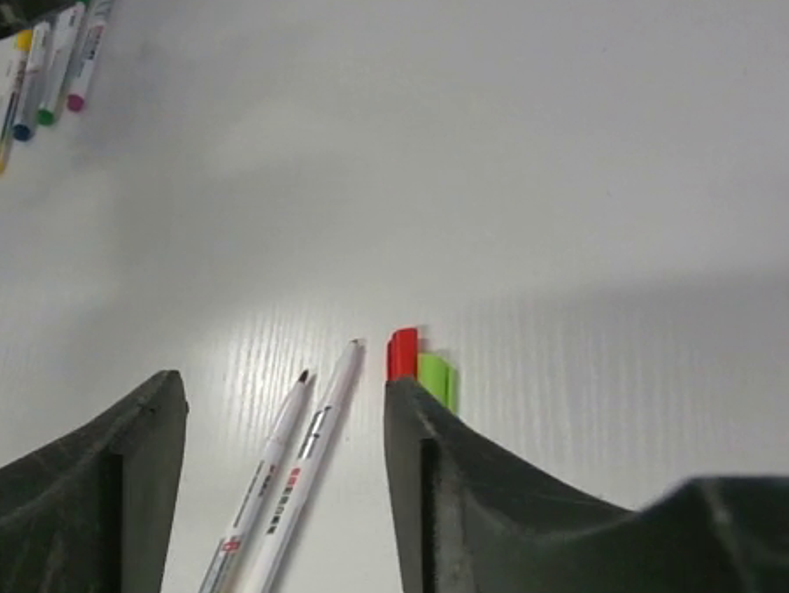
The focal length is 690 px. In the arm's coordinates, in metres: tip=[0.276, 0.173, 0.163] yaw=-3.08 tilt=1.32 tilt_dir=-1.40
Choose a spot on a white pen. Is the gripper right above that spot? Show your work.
White pen: at (304, 472)
Where the gripper would land: (446, 490)
Gap right in the picture ≈ -0.059 m
Gap up in the picture ≈ 0.010 m
Picture right, in the arm's axes = (cos(yaw), sin(yaw)) = (cos(-3.08), sin(-3.08)) = (-0.998, -0.062)
Picture up, in the arm's axes = (-sin(yaw), cos(yaw)) = (0.062, -0.998)
Move = gap right × picture right + gap up × picture up = -0.059 × (-0.998, -0.062) + 0.010 × (0.062, -0.998) = (0.060, -0.006) m
Goal = tip + move = (0.276, 0.173) + (0.060, -0.006) = (0.336, 0.167) m
Distance to move = √(0.060² + (-0.006)²) = 0.060 m
Lined up (within 0.02 m)? 0.060 ≥ 0.02, so no
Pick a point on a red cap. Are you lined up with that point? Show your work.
Red cap: at (405, 341)
Where the gripper would land: (446, 490)
Gap right in the picture ≈ -0.011 m
Gap up in the picture ≈ 0.063 m
Picture right, in the arm's axes = (cos(yaw), sin(yaw)) = (cos(-3.08), sin(-3.08)) = (-0.998, -0.062)
Picture up, in the arm's axes = (-sin(yaw), cos(yaw)) = (0.062, -0.998)
Move = gap right × picture right + gap up × picture up = -0.011 × (-0.998, -0.062) + 0.063 × (0.062, -0.998) = (0.015, -0.062) m
Goal = tip + move = (0.276, 0.173) + (0.015, -0.062) = (0.291, 0.111) m
Distance to move = √(0.015² + (-0.062)²) = 0.064 m
Lined up (within 0.02 m)? 0.064 ≥ 0.02, so no
